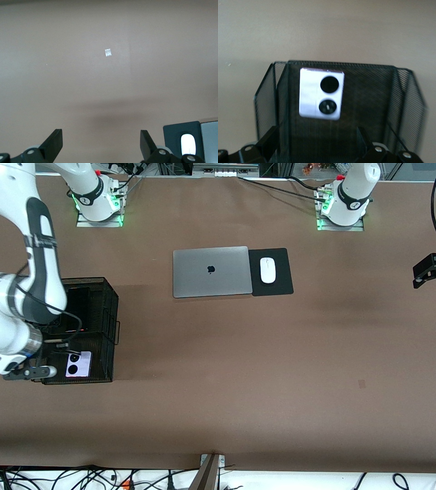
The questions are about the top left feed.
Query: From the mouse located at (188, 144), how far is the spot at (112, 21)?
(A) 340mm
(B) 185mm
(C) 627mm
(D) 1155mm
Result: (C) 627mm
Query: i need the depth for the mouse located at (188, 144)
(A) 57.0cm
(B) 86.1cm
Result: (A) 57.0cm
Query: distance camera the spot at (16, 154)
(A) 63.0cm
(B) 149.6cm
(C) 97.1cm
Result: (A) 63.0cm
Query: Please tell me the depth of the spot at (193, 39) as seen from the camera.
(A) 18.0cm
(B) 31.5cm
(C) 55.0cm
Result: (C) 55.0cm
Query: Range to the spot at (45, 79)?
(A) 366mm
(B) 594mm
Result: (B) 594mm
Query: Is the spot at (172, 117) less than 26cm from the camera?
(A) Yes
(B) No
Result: (B) No
